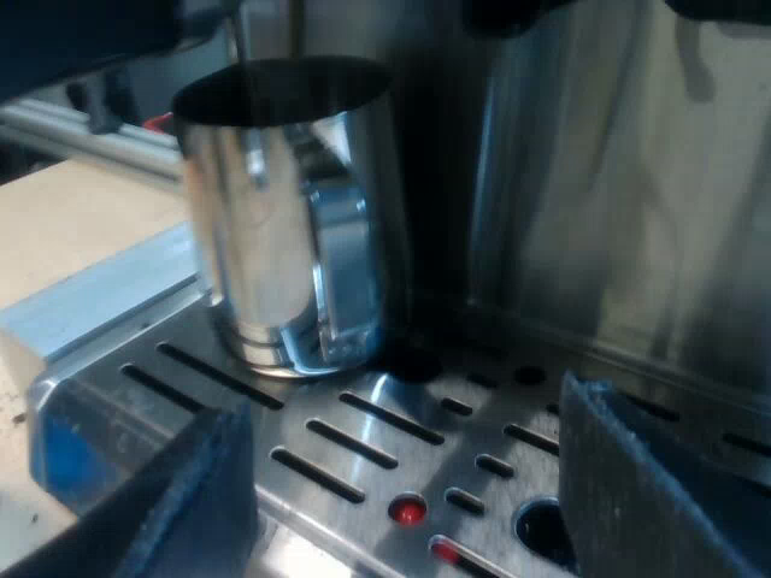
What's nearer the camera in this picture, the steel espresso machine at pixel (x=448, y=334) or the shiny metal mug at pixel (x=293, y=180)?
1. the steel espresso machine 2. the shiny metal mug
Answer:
2
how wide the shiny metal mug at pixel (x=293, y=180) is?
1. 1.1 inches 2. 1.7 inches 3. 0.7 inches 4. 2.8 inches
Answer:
4
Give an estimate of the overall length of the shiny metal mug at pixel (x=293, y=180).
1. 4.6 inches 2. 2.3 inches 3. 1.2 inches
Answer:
1
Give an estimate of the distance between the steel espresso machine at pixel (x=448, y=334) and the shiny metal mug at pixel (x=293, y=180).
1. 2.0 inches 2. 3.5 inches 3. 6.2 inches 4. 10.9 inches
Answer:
2
